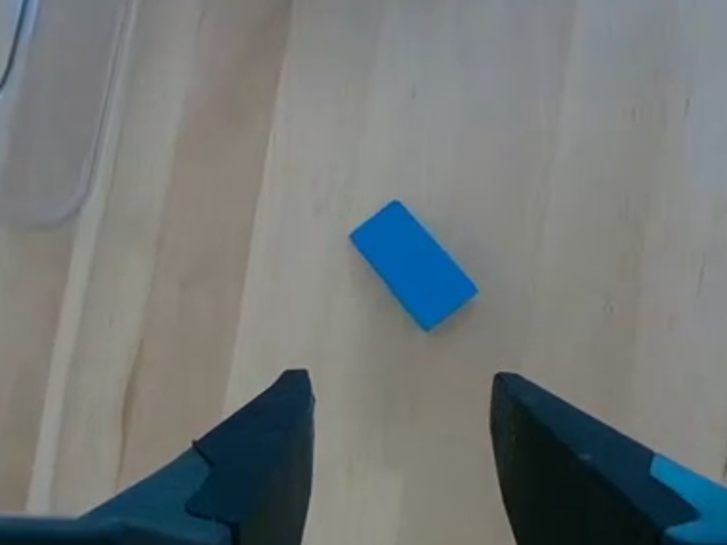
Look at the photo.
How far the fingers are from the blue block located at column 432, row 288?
7.3 inches
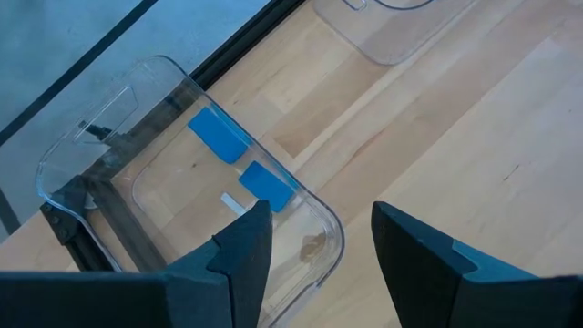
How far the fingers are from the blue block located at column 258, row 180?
9.0 inches
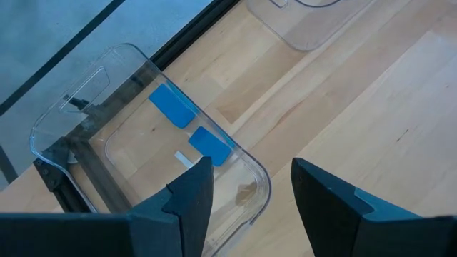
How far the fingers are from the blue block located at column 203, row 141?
8.9 inches
